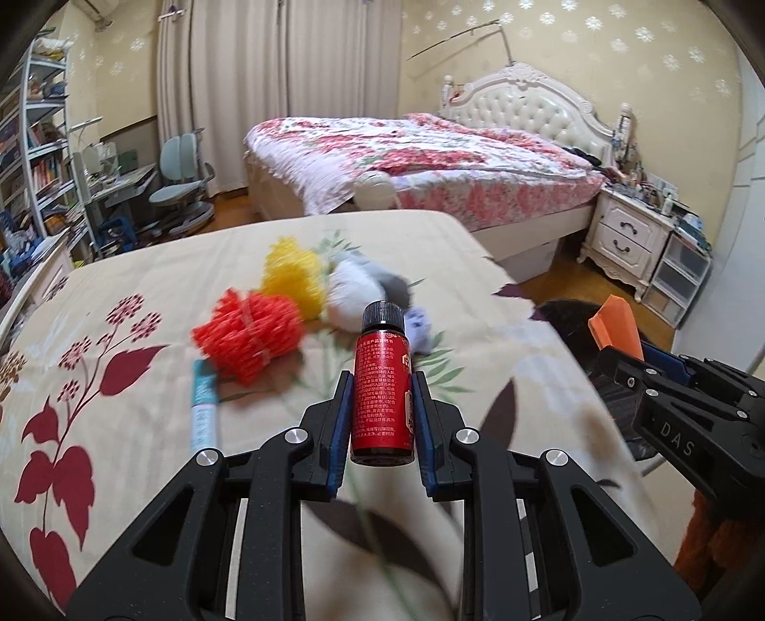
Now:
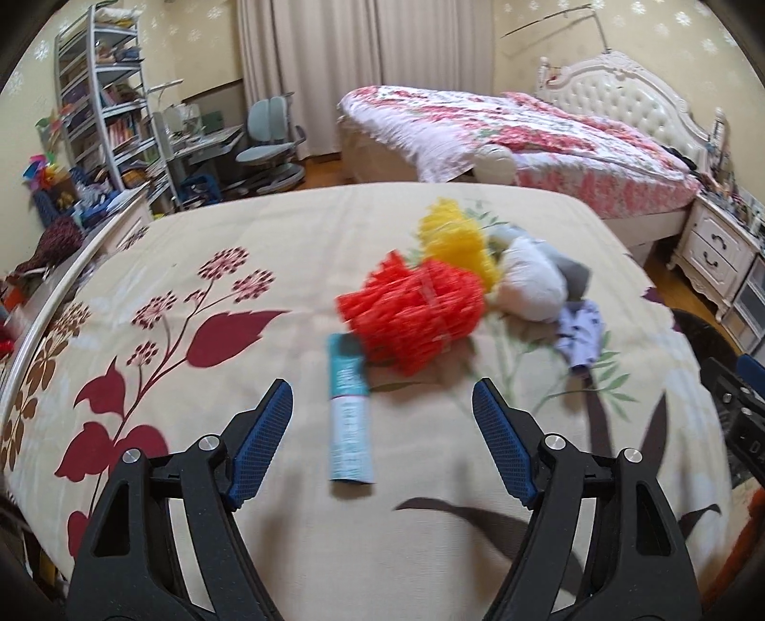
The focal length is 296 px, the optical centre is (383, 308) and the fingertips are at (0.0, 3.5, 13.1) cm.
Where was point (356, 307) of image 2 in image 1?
[204, 336]
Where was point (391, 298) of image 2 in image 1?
[222, 326]
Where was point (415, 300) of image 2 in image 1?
[238, 325]
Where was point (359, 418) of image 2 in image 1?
[208, 420]
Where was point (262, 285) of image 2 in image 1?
[152, 326]
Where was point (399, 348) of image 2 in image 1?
[232, 365]
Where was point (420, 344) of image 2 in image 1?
[243, 360]
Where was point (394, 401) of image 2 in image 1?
[237, 407]
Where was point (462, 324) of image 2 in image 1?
[275, 341]
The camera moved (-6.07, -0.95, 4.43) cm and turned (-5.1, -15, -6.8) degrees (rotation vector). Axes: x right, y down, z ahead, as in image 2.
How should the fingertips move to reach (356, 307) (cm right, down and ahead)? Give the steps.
Match in image 1: (204, 336)
Lens distortion: too large to triangulate
Depth by eye: about 16.0 cm
Right of the camera = (x - centre x) * depth / focal length = (356 - 383) * 16.0 / 296 = -1.5 cm
Down from the camera = (y - centre y) * depth / focal length = (307 - 308) * 16.0 / 296 = -0.1 cm
Offset = (right, down, depth) - fingertips = (-1.5, -0.1, 16.0) - (0.0, 3.5, 13.1) = (-1.5, -3.6, 2.9) cm
Between the fingers? no
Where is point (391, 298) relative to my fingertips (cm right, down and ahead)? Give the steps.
Match in image 1: (222, 326)
Lens distortion: too large to triangulate
Depth by eye: about 14.8 cm
Right of the camera = (x - centre x) * depth / focal length = (391 - 383) * 14.8 / 296 = 0.4 cm
Down from the camera = (y - centre y) * depth / focal length = (298 - 308) * 14.8 / 296 = -0.5 cm
Offset = (right, down, depth) - fingertips = (0.4, -0.5, 14.8) - (0.0, 3.5, 13.1) = (0.4, -4.0, 1.7) cm
Between the fingers? no
